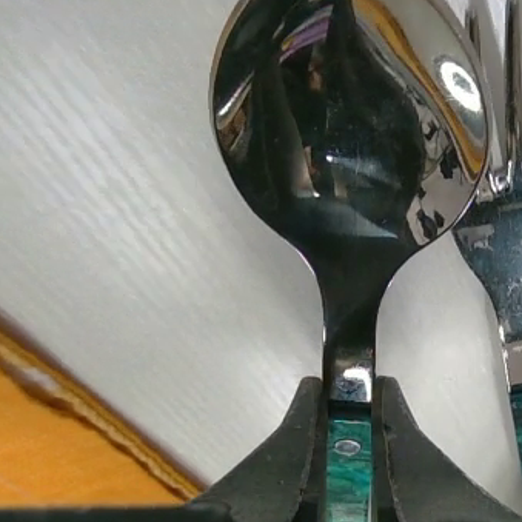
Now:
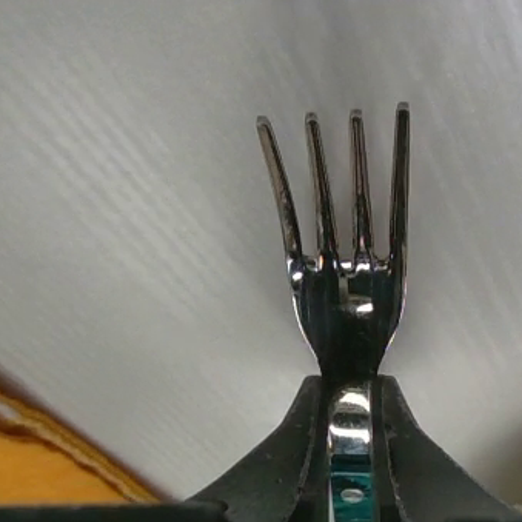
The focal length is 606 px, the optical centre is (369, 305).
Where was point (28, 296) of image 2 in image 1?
[84, 260]
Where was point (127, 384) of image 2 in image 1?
[173, 356]
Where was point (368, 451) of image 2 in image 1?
on the gripper
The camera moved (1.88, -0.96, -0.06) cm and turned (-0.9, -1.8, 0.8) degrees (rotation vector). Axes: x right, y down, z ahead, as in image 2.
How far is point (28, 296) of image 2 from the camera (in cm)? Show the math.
Same point in image 1: (84, 260)
Lens distortion: small
Without the rotation = (84, 260) rotated by (0.9, 1.8, -0.8) degrees = (106, 255)
Disparity in x = 106 − 28 = 78 px
Pixels from centre = 106 − 369 = -263 px
Depth = (focal length × move right − pixels from centre × move ahead) / disparity = (606 × 1.88 − (-263) × (-0.06)) / 78 = (1139.28 − 15.78) / 78 = 1123.5 / 78 = 14.4 cm
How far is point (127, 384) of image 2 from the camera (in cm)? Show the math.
Same point in image 1: (173, 356)
Lens distortion: small
Without the rotation = (173, 356) rotated by (0.9, 1.8, -0.8) degrees = (195, 349)
Disparity in x = 195 − 127 = 68 px
Pixels from centre = 195 − 369 = -174 px
Depth = (focal length × move right − pixels from centre × move ahead) / disparity = (606 × 1.88 − (-174) × (-0.06)) / 68 = (1139.28 − 10.44) / 68 = 1128.84 / 68 = 16.6 cm
